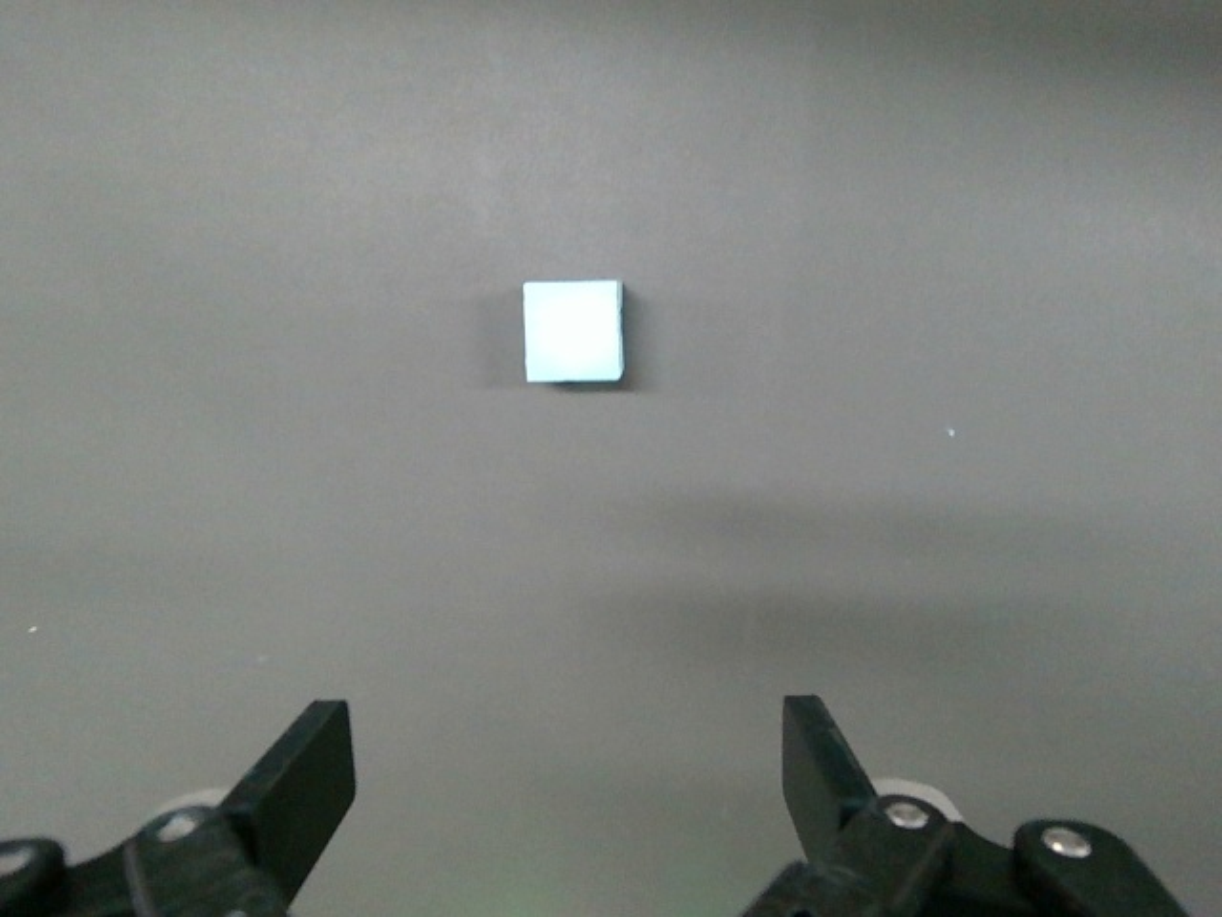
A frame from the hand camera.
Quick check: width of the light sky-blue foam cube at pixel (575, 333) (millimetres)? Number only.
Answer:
60
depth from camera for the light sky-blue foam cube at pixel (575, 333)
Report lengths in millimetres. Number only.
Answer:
463
